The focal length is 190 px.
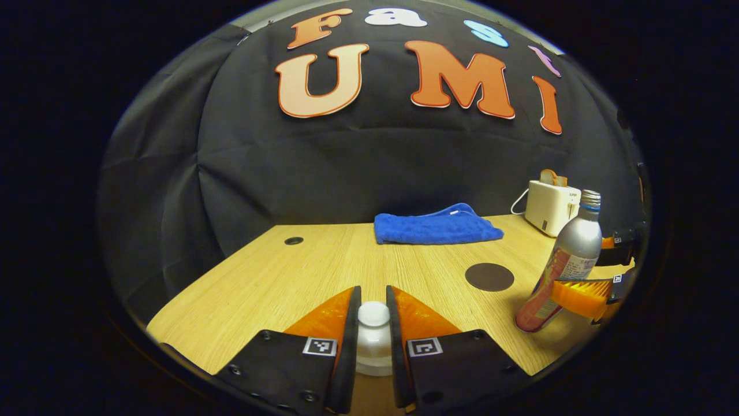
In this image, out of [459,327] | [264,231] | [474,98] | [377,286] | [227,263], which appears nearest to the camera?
[459,327]

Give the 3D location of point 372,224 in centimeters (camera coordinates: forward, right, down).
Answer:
(61.2, 0.4, 5.4)

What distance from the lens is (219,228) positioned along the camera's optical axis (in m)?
0.53

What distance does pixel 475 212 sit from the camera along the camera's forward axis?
578 millimetres

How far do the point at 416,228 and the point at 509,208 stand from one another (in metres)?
0.41

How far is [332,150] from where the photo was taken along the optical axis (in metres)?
0.51

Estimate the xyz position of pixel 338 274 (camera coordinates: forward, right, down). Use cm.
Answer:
(34.0, -6.4, 14.3)

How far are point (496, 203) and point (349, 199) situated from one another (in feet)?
1.70

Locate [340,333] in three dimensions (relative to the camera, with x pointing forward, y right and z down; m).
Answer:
(0.078, -0.016, 0.075)

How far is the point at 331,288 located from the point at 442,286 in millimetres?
192

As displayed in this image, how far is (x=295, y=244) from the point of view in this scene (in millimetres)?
482

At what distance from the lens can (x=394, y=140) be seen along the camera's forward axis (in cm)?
49.1

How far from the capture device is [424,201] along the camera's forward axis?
0.57 meters

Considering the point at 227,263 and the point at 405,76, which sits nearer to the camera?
the point at 227,263

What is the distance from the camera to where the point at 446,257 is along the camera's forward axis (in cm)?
37.1

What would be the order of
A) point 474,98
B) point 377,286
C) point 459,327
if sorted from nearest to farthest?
point 459,327 → point 377,286 → point 474,98

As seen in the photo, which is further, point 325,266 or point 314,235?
point 314,235

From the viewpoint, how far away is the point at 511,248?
13.79 inches

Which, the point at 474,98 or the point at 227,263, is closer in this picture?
the point at 227,263

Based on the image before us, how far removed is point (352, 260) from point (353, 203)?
24.7 cm

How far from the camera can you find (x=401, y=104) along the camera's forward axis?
17.33 inches

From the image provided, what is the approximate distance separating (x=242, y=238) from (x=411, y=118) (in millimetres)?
754

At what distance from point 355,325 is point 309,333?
0.03 meters
